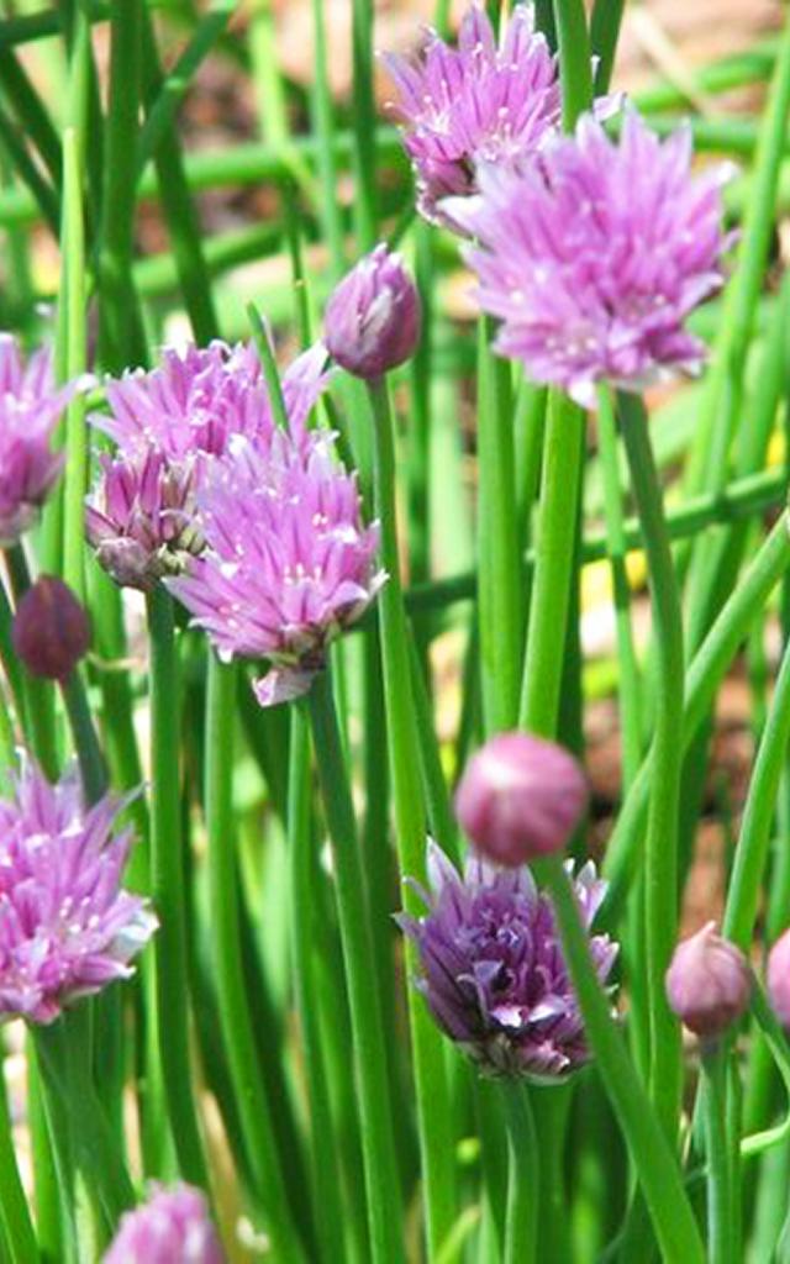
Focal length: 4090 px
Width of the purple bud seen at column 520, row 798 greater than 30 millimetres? no
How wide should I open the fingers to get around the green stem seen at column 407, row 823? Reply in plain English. 3 millimetres
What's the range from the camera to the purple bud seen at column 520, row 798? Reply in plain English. The camera is 456 millimetres from the purple bud seen at column 520, row 798.
